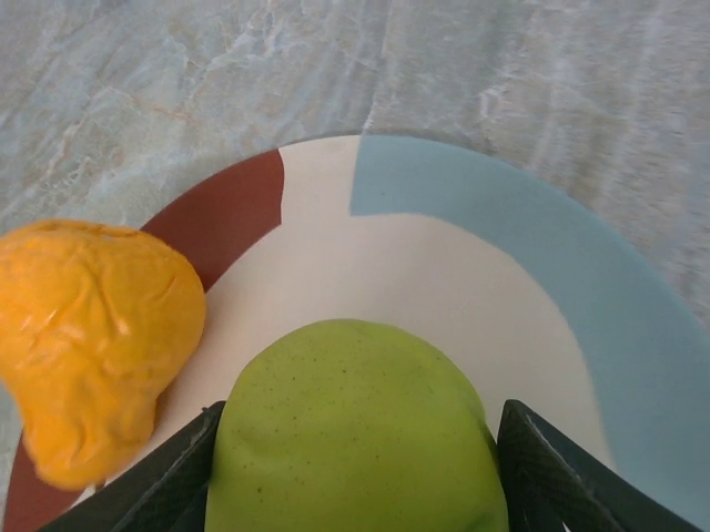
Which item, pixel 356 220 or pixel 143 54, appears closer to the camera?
pixel 356 220

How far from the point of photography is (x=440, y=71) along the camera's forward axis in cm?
17.8

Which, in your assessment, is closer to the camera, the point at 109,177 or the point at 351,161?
the point at 351,161

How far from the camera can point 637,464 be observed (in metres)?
0.116

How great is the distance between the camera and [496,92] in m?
0.167

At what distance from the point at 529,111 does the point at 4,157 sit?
0.286m

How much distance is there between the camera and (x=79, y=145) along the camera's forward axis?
23.4 centimetres

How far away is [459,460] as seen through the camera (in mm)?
78

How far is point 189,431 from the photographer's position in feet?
0.253

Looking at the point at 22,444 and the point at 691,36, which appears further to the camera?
the point at 22,444

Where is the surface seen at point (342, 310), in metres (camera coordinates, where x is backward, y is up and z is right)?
(-0.156, -0.016, -0.006)

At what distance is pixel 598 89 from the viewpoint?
15.5 centimetres

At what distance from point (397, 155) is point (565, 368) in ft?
0.305

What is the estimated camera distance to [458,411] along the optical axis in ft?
0.278

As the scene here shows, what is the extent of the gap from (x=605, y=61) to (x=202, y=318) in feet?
0.565

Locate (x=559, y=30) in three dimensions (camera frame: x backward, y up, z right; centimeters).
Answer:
(-16.7, 9.2, 7.8)

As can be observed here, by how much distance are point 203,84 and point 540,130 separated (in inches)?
6.41
